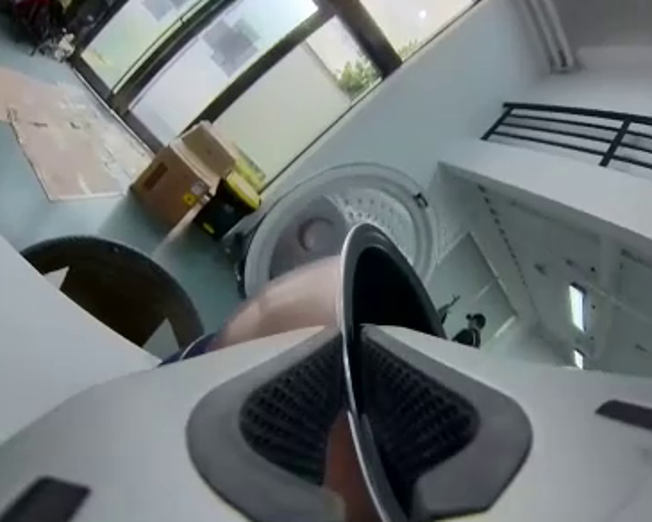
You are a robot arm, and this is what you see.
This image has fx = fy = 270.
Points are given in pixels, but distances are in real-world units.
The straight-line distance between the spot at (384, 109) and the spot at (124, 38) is 13.7 ft.
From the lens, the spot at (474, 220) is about 16.9 ft away.
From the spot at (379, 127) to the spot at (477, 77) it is 7.2 ft.
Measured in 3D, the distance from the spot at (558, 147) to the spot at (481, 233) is 8.6 ft.
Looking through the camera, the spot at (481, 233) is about 17.6 ft away.
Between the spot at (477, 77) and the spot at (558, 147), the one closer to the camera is the spot at (558, 147).
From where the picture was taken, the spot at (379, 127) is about 12.6 ft away.
